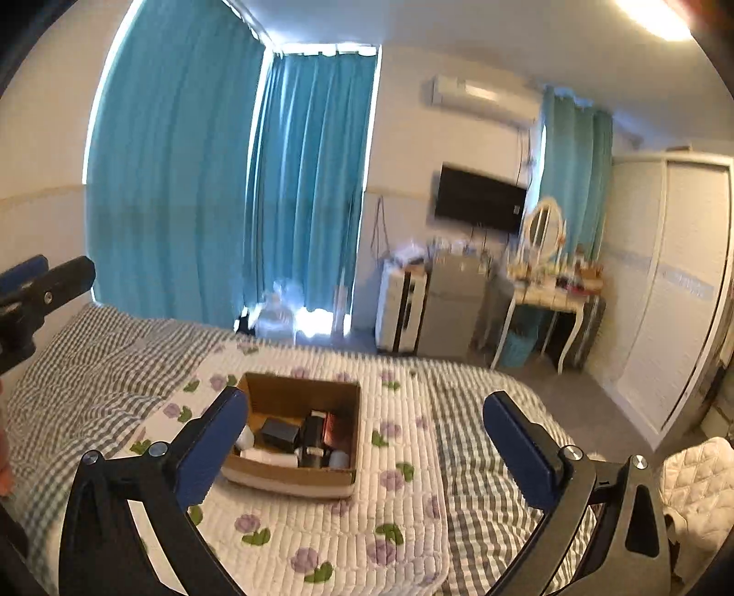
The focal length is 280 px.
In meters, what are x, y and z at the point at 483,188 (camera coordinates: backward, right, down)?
(-1.896, 0.893, -0.910)

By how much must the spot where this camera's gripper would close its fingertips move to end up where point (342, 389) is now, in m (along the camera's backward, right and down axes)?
(-0.367, -0.045, 0.110)

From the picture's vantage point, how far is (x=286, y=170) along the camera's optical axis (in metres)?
2.044

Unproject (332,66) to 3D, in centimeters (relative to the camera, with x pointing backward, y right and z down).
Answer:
(-169.9, -28.6, -200.1)

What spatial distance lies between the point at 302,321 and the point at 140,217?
1599mm

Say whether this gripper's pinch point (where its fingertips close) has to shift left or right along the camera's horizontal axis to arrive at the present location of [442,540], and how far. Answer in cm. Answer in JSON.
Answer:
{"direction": "right", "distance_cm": 10.1}

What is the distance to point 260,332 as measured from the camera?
1.714 metres

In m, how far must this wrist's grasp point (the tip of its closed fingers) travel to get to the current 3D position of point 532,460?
0.081

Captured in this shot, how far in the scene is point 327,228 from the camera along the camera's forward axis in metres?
2.214

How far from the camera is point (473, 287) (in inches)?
73.72

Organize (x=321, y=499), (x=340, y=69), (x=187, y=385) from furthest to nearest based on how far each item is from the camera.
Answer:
(x=340, y=69) → (x=187, y=385) → (x=321, y=499)

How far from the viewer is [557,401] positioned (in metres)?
1.628

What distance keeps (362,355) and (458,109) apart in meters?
2.097

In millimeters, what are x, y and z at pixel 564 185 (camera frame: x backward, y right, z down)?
(-1796, 1675, -1031)

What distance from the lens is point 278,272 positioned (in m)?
2.333

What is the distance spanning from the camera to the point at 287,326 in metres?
1.747

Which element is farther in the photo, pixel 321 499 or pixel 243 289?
pixel 243 289

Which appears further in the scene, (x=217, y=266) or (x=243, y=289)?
(x=243, y=289)

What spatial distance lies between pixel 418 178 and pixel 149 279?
1921mm

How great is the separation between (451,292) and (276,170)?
1670 millimetres

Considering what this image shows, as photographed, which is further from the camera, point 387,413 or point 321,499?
point 387,413

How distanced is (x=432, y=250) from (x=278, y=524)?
72.52 inches

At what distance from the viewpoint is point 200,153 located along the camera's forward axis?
1258mm

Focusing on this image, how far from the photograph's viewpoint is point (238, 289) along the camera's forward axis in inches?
84.70

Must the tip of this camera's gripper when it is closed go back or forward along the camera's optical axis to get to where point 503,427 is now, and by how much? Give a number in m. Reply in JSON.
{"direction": "back", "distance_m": 0.044}

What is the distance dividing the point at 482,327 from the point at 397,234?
3.404 feet

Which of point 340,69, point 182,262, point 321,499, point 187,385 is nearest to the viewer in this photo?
point 321,499
